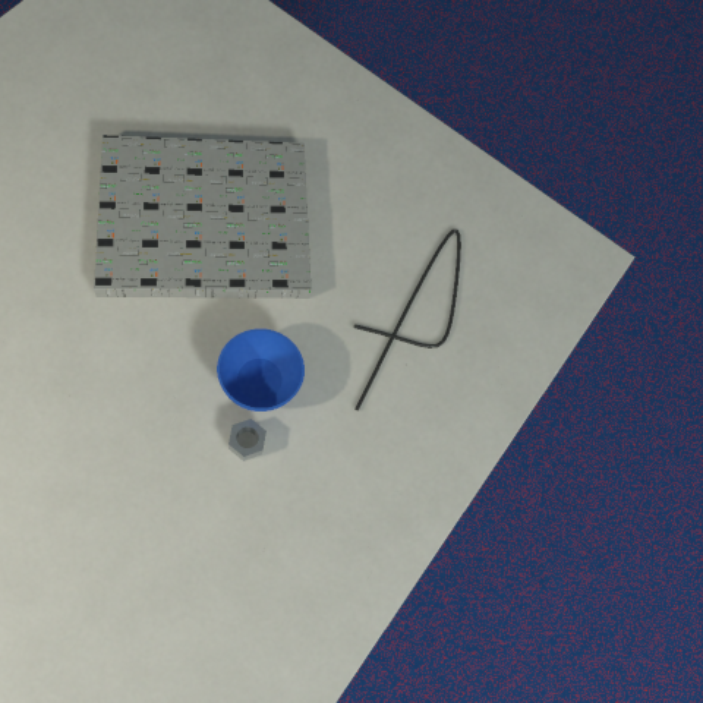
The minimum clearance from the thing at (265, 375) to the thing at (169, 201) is 5.8 centimeters.
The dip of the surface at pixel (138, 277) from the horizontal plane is 0 deg.
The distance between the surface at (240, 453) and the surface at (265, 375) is 10.2 centimeters.
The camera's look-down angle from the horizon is 67 deg.
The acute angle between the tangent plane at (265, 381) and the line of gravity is 90 deg.
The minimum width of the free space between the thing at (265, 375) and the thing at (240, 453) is 0.9 centimeters.
